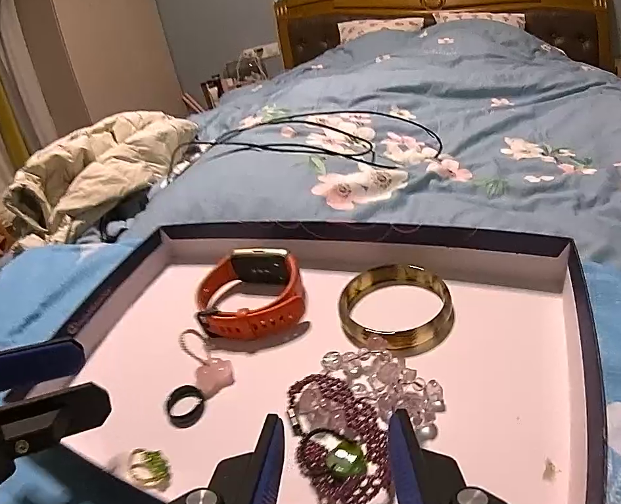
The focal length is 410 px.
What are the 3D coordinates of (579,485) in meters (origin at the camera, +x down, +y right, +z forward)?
(0.080, 0.098, 0.103)

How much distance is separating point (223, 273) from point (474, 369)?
0.540 feet

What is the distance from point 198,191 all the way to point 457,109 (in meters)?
0.646

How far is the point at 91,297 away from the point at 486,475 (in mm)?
261

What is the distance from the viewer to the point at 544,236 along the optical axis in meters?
0.199

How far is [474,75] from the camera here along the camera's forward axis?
1048mm

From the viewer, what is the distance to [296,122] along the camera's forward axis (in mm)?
732

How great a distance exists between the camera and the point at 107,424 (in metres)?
0.189

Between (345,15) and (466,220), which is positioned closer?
(466,220)

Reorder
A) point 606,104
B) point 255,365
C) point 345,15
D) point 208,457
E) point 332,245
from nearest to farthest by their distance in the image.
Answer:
point 208,457 → point 255,365 → point 332,245 → point 606,104 → point 345,15

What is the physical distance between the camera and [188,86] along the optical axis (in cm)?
271.8

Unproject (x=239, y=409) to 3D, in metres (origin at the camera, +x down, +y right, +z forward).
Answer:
(0.075, -0.035, 0.182)

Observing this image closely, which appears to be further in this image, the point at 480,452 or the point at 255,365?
the point at 255,365

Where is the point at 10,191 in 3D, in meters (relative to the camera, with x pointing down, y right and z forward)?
(-0.149, -0.588, 0.630)

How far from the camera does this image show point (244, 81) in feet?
7.803

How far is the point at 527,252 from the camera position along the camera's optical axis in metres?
0.205

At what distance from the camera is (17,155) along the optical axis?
6.522 feet

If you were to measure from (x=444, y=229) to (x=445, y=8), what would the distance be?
1999 mm

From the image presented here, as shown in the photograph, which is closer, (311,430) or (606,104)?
(311,430)

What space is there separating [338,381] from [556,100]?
1051 millimetres

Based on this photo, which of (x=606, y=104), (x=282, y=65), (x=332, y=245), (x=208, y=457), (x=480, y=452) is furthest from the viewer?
(x=282, y=65)

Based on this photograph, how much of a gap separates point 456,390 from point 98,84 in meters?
2.663

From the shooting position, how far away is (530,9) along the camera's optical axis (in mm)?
1485
